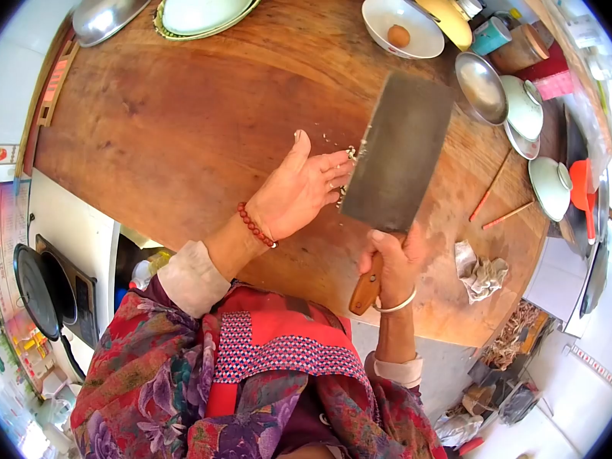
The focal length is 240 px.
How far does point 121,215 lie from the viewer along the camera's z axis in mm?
373

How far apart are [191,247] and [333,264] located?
24.1 centimetres

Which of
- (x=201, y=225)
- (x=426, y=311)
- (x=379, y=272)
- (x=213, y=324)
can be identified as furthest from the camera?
(x=426, y=311)

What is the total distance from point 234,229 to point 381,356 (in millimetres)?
261

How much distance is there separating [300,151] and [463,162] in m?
0.35

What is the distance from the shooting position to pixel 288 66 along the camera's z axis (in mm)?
326

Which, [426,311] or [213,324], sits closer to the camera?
[213,324]

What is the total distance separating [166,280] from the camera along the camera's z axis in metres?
0.23

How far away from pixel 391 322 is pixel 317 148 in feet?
0.92

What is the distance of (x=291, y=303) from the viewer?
1.180 feet

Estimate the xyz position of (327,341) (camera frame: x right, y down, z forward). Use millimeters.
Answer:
(23, 116, 224)

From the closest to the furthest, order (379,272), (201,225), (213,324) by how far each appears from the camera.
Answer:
(213,324)
(379,272)
(201,225)

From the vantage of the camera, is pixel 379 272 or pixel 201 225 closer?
pixel 379 272

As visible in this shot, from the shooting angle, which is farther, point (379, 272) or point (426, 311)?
point (426, 311)

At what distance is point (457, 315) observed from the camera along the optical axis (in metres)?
0.46

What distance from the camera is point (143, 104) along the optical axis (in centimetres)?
31.8

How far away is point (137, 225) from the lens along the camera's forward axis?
379mm

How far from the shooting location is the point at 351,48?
32.1 centimetres

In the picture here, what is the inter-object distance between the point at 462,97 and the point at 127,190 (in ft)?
2.09

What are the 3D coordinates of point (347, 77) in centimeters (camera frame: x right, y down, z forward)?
(7.2, -25.6, 33.3)

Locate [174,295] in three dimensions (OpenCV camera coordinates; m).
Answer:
(-0.148, 0.074, 0.227)

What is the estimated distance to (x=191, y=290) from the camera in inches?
9.21

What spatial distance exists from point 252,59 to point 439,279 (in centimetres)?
55.0
